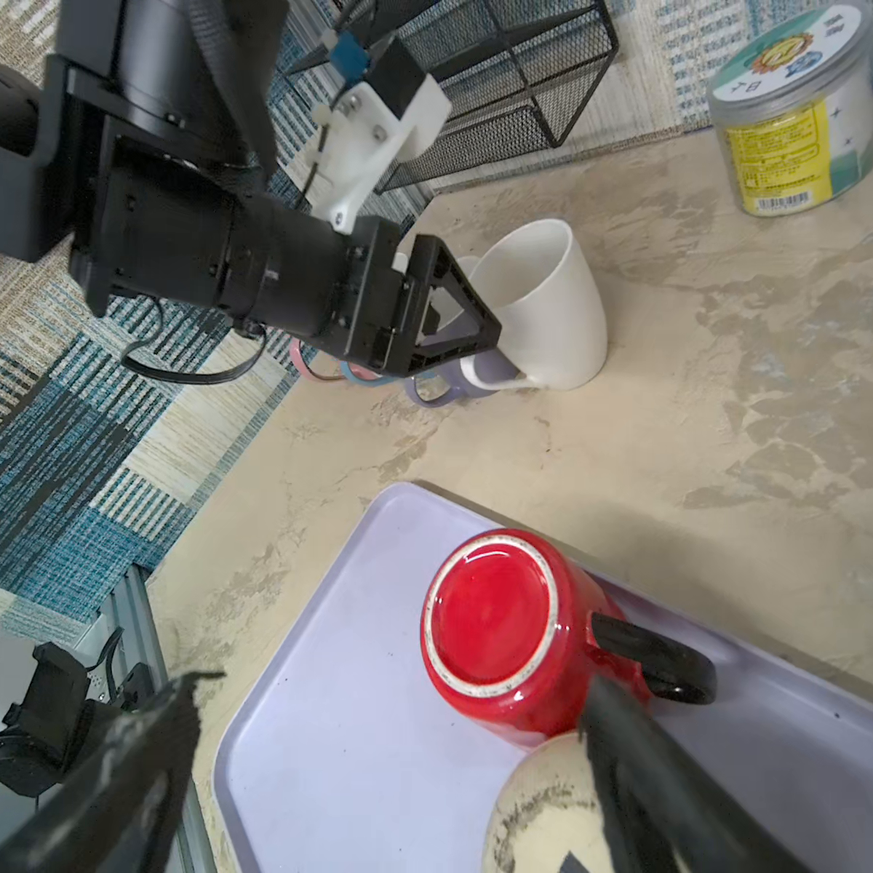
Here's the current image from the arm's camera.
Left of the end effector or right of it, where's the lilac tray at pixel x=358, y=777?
left
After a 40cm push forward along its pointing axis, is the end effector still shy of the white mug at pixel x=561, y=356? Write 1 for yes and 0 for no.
0
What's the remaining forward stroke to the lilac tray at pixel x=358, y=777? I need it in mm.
approximately 126mm
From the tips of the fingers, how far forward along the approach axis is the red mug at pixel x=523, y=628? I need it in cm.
approximately 9.0cm
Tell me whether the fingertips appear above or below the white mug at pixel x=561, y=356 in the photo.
below
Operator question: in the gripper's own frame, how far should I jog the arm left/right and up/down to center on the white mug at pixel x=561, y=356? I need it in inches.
5.0in to the right and 1.1in down
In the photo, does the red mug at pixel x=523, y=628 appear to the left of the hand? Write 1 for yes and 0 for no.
0
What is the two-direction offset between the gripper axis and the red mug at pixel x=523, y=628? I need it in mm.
58mm to the right and 78mm down
